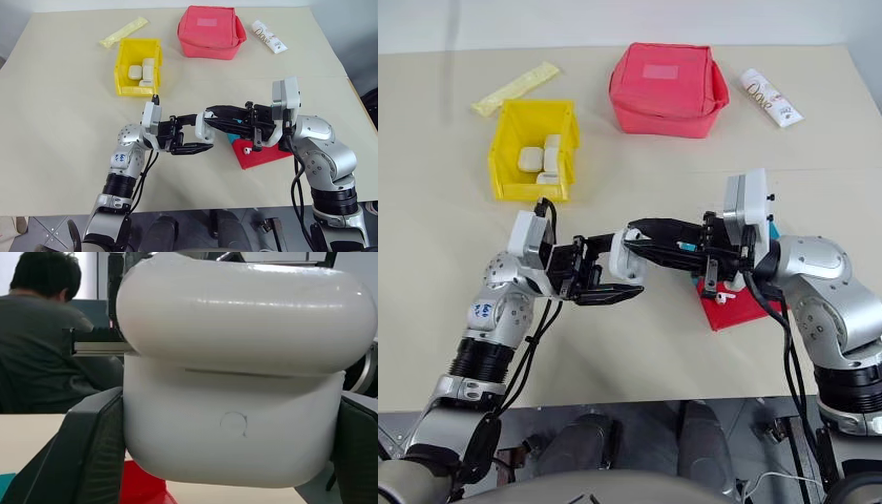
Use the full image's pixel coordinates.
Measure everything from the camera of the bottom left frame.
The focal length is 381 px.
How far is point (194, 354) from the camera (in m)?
0.075
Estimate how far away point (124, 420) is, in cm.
9.2
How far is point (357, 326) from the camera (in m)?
0.072
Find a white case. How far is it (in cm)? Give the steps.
Pixel: (239, 385)
Opposite edges: (228, 485), (252, 264)
Apparent size = sqrt((252 - 228)^2 + (485 - 264)^2) = 222 px
Real size ≈ 5.0 cm
Depth = focal length * real size / apparent size = 381 * 5.0 / 222 = 8.6 cm
